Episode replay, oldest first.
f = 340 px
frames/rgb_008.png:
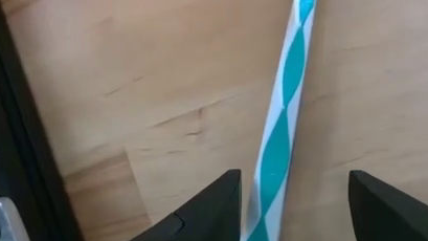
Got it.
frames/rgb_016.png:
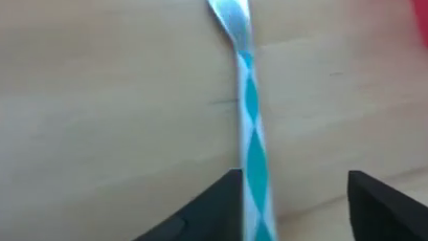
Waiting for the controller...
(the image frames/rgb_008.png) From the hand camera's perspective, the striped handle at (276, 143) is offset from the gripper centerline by 1.3 cm up.
